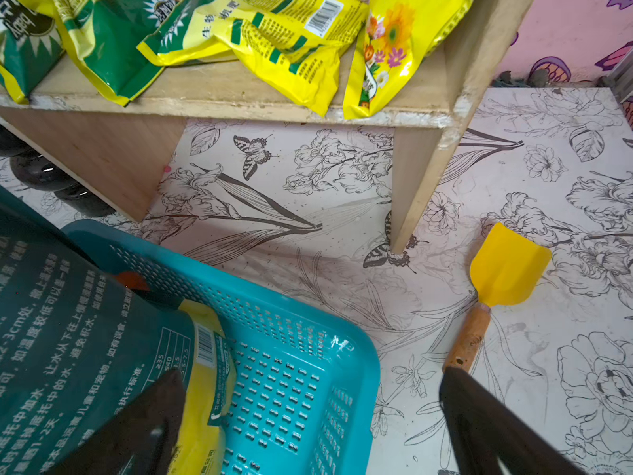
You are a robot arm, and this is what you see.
the point at <215, 30> depth: 16.8 centimeters
the point at <70, 169> observed depth: 29.7 centimeters
farther from viewpoint the point at <342, 457> vs the point at <29, 325>: the point at <342, 457>
the point at <473, 78> depth from viewpoint: 14.4 centimeters
the point at <122, 203> camera distance: 36.9 centimeters
depth to the point at <626, 144>: 39.8 centimeters
